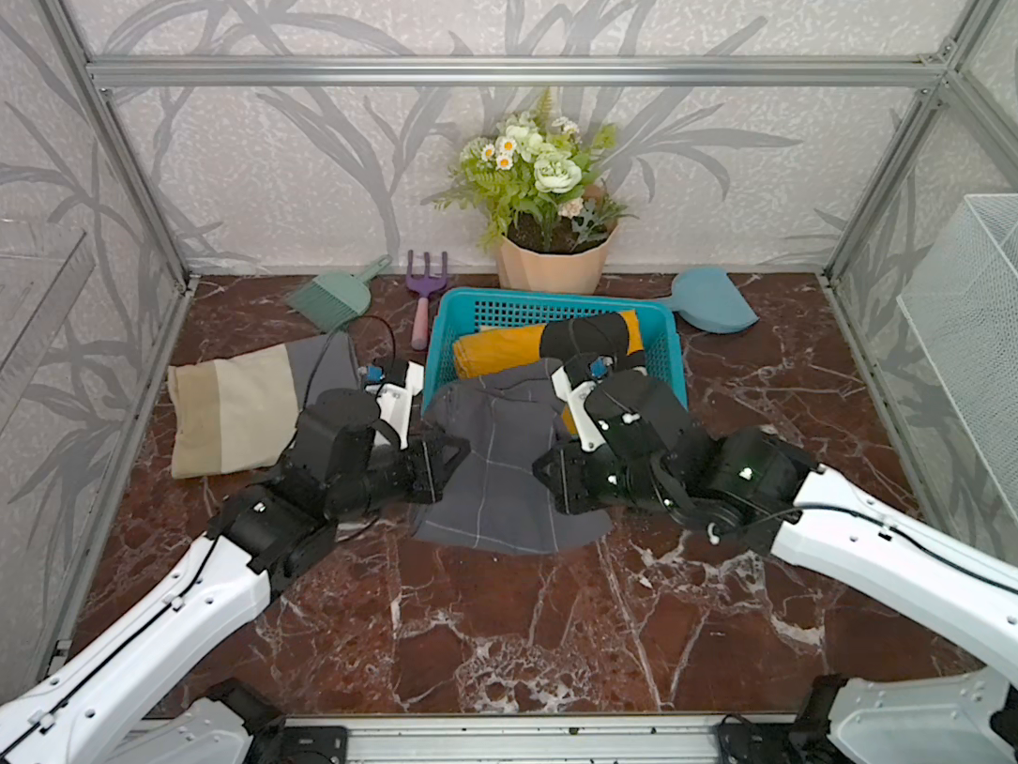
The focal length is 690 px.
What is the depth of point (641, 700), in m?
0.795
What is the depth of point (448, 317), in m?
1.051
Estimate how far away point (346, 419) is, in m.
0.581
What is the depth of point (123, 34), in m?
0.940
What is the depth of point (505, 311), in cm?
107.5
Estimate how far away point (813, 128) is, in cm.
107.1
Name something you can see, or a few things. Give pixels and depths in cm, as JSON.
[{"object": "green toy dustpan", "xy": [332, 302], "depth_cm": 118.4}, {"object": "blue toy scoop", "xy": [708, 298], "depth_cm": 119.1}, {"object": "potted artificial flower plant", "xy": [530, 193], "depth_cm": 92.3}]
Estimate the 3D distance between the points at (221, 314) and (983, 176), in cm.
115.8
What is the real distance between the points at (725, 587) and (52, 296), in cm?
85.5
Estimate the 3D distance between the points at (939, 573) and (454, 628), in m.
0.560
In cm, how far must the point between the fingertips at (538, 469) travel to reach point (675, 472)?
22.5
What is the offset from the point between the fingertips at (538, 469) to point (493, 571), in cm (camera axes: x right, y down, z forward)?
-4.5, 16.2, 15.2
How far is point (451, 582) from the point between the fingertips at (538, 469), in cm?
24.2
